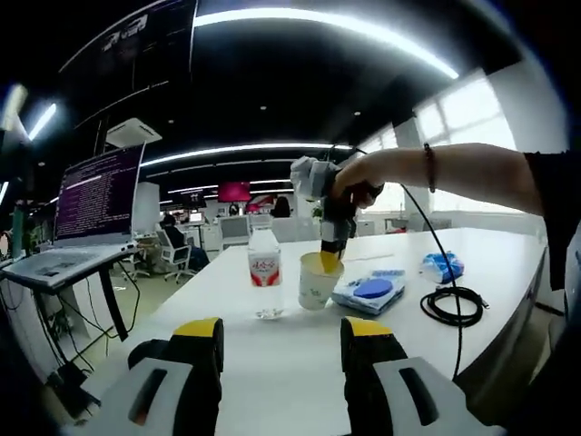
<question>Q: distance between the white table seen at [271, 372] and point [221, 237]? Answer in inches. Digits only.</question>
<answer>108.0</answer>
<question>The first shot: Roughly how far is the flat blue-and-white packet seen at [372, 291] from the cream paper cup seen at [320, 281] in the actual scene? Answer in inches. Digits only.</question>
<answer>5.3</answer>
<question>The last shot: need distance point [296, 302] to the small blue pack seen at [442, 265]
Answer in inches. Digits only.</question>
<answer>15.1</answer>
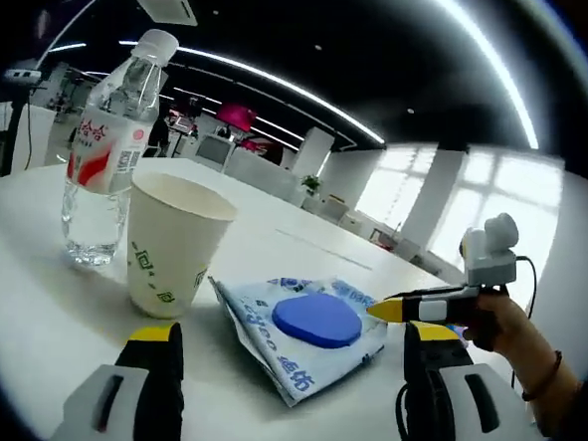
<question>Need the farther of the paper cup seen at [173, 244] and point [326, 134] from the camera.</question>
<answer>point [326, 134]</answer>
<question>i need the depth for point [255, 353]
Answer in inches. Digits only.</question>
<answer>4.1</answer>
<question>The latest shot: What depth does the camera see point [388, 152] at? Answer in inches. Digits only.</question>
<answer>173.1</answer>
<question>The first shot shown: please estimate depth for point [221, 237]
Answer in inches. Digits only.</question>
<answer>108.2</answer>
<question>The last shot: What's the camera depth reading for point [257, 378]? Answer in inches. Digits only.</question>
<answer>4.1</answer>
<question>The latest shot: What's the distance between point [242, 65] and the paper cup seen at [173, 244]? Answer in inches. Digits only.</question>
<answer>176.4</answer>
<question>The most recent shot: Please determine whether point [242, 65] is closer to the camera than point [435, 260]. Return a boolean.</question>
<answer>False</answer>
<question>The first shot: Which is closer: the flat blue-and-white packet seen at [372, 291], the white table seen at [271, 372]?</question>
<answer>white table</answer>
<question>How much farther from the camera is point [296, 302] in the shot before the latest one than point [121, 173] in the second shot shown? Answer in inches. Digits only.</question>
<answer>10.6</answer>
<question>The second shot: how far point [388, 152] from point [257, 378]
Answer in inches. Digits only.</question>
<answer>201.6</answer>
